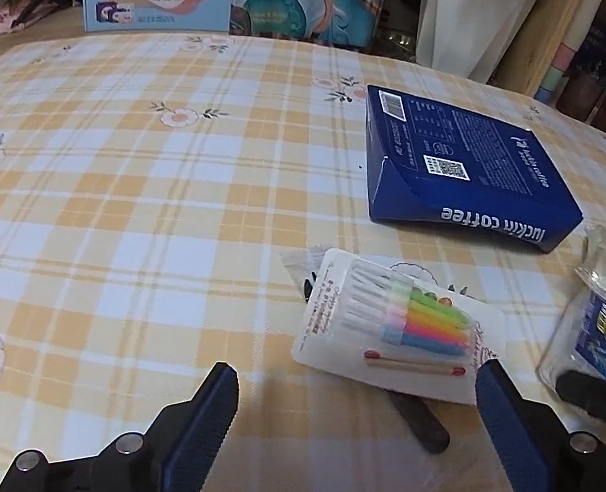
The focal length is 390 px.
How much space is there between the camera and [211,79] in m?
0.34

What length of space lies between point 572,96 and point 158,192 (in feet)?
2.23

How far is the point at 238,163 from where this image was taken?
257 mm

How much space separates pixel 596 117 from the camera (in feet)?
1.77

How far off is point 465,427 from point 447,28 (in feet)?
1.67

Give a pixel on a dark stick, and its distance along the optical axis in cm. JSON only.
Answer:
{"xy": [421, 427], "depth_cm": 15.1}

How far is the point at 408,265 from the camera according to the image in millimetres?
217

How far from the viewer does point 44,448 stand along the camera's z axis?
12.1 centimetres

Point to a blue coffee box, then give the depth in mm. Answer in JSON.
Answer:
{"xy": [465, 171], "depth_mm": 224}

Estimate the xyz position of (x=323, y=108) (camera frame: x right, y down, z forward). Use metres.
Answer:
(0.016, -0.121, 0.328)

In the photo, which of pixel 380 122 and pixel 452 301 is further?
pixel 380 122

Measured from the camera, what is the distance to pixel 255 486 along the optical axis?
0.423 feet

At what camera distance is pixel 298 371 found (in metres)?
0.17

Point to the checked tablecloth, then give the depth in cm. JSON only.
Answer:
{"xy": [105, 222], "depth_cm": 20.7}

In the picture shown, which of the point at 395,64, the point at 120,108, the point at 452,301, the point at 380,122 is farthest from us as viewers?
the point at 395,64

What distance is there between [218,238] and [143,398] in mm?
96

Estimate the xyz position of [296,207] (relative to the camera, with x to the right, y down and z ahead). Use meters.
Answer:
(-0.004, -0.023, 0.236)

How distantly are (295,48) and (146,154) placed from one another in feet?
0.87

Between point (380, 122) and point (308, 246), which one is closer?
point (308, 246)

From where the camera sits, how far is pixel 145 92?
0.31 metres
